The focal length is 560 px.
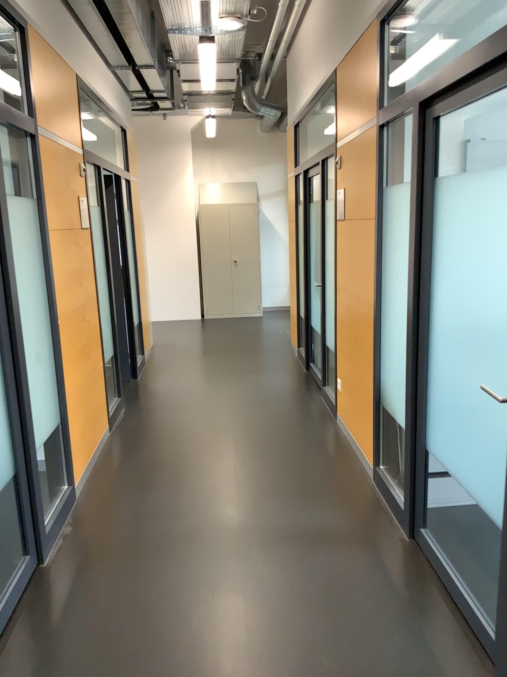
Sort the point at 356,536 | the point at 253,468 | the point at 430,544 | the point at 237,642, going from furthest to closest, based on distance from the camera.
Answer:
1. the point at 253,468
2. the point at 356,536
3. the point at 430,544
4. the point at 237,642

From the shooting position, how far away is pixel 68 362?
3.26 metres

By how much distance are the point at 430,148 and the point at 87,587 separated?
2446mm

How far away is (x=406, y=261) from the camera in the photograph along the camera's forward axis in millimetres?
2643

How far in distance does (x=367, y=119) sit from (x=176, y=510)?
8.41 feet

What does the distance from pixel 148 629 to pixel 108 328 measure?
2.78 metres

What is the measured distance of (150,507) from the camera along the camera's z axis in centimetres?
320

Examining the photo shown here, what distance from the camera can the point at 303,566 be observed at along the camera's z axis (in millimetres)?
2623

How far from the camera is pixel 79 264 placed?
3.51 metres

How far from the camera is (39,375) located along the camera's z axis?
2787mm

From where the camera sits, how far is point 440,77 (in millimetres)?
2037

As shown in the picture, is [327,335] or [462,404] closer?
[462,404]

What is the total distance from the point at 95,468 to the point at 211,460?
0.77m

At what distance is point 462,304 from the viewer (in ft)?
7.14

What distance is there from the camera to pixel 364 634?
2.18m

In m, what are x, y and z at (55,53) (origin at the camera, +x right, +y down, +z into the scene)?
(-1.18, -1.66, 3.35)

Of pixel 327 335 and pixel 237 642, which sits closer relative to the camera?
pixel 237 642

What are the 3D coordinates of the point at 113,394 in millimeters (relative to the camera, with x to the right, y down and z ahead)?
(-1157, 524, 4676)

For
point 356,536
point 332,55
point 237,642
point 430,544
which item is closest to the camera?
point 237,642

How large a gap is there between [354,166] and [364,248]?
0.54 m

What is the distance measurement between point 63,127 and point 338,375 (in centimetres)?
253

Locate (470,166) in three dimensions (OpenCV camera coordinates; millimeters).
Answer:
(1401, -1057, 3613)
